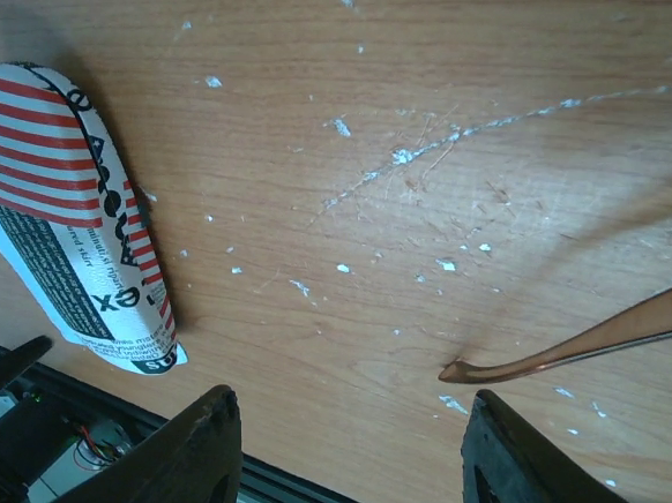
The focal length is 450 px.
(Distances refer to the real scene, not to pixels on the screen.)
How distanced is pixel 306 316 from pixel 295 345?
2.4cm

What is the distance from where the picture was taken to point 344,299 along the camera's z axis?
18.3 centimetres

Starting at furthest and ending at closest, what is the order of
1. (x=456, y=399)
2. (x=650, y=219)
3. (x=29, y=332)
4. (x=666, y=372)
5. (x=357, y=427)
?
(x=29, y=332)
(x=357, y=427)
(x=456, y=399)
(x=666, y=372)
(x=650, y=219)

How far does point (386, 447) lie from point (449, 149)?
16.6 cm

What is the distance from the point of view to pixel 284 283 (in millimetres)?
194

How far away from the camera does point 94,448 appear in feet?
1.445

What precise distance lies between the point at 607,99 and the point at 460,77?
35 mm

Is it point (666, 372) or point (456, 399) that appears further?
point (456, 399)

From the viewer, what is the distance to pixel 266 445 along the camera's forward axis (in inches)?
11.64

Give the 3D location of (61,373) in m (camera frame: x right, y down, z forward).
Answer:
(-0.249, 0.111, 0.412)

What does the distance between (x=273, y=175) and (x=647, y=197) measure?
0.115 m

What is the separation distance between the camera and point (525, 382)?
0.537ft

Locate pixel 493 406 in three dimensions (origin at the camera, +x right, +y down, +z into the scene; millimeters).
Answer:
(28, 28, 79)

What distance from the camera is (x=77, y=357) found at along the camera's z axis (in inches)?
14.33

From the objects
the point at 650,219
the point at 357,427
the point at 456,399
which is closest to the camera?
the point at 650,219

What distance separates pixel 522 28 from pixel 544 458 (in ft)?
0.303

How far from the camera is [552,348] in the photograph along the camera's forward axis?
0.487ft

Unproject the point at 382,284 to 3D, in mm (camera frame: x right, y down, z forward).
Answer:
(18, 12, 169)

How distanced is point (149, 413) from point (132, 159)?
248 millimetres

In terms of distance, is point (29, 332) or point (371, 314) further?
point (29, 332)

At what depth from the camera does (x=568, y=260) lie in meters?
0.130

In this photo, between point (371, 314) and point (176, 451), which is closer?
point (176, 451)

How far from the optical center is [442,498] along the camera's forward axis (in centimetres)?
23.4
